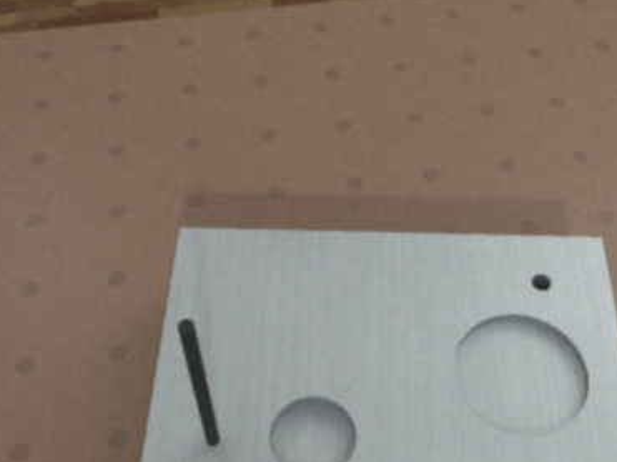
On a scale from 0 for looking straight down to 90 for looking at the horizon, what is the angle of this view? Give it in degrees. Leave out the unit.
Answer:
36
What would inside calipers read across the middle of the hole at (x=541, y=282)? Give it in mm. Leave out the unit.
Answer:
7
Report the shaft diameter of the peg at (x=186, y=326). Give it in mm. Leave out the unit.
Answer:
4
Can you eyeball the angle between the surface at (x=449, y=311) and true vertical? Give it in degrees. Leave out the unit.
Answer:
90
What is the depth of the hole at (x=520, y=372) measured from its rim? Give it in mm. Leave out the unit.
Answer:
4
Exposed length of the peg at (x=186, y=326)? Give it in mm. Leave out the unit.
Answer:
69
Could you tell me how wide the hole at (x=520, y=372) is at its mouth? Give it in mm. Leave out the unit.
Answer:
44
